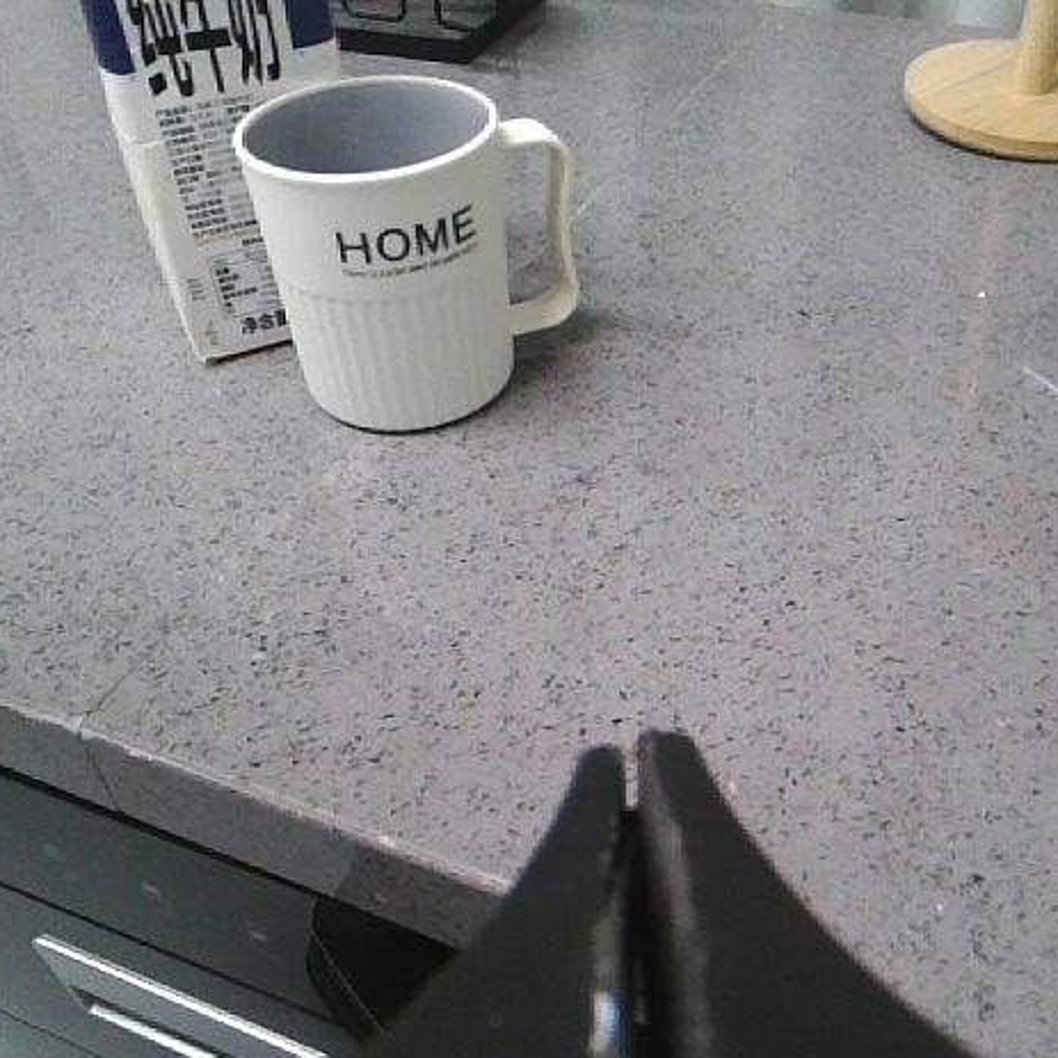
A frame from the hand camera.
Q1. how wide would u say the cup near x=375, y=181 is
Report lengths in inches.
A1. Roughly 4.1 in.

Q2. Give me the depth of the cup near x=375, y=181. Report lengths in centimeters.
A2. Depth: 33.0 cm.

